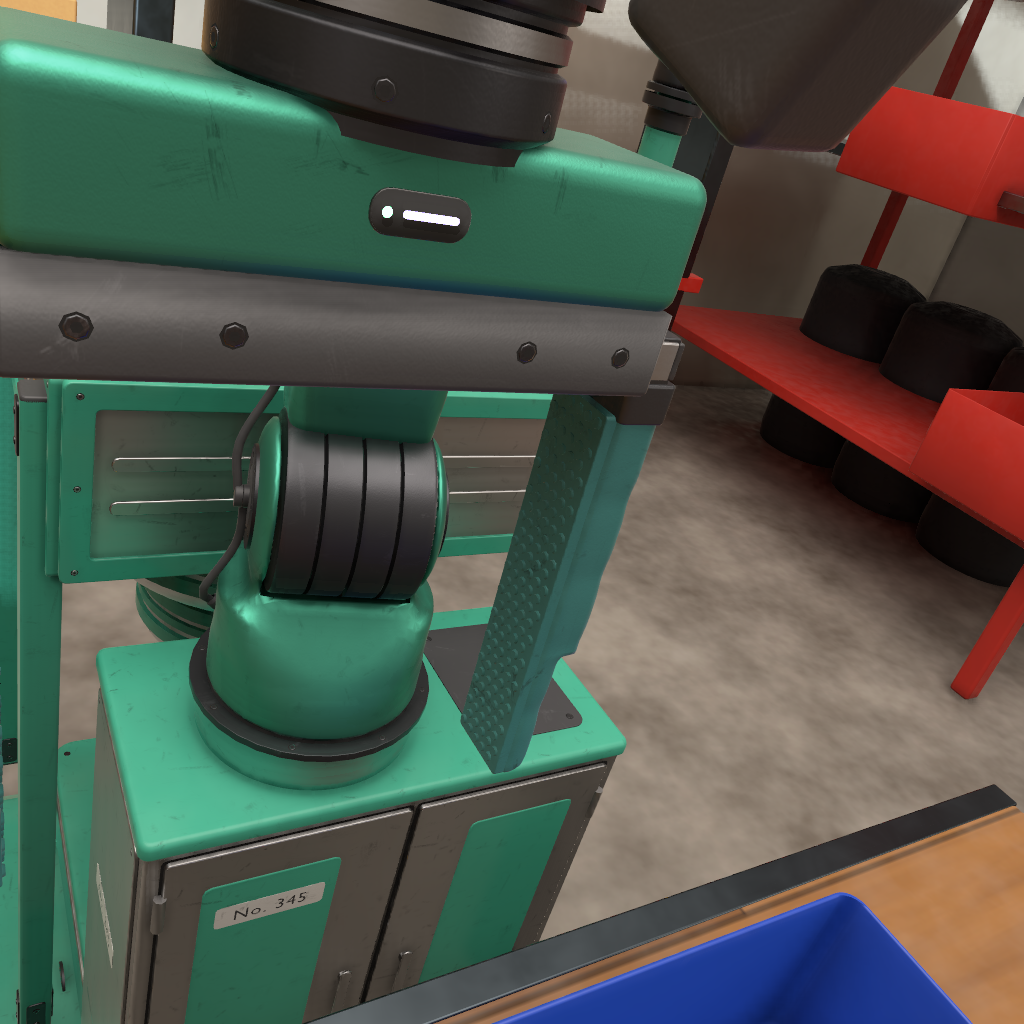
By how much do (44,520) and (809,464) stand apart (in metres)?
3.612

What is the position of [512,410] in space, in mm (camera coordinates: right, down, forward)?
(0, -91, 813)

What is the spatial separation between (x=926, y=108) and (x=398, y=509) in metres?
2.459

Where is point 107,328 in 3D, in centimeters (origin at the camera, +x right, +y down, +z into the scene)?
(-6.3, -2.9, 14.2)

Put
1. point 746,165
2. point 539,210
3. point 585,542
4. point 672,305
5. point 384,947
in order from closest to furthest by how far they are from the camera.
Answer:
point 539,210 < point 585,542 < point 384,947 < point 672,305 < point 746,165

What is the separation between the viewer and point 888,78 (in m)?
0.103

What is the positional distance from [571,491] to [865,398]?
10.433 ft

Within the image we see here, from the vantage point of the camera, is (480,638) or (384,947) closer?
(384,947)

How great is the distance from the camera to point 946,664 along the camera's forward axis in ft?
8.720

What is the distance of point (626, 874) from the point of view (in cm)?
166.6

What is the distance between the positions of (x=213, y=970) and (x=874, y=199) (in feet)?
15.173

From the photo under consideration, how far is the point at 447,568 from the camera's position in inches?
95.83

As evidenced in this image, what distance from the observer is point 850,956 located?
495 millimetres

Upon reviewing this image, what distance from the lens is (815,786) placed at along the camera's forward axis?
202.1cm

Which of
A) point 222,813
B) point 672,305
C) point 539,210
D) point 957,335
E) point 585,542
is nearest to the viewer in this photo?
point 539,210

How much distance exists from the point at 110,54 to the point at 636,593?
8.176 ft

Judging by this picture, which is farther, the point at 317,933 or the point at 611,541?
the point at 317,933

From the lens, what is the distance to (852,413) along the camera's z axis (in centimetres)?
293.6

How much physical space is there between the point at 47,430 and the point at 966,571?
3.293m

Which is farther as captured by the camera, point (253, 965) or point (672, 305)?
point (672, 305)

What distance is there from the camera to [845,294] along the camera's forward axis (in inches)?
142.64

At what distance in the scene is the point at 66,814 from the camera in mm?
1224

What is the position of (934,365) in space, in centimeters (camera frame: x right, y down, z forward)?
(155.2, -53.8, 332.3)
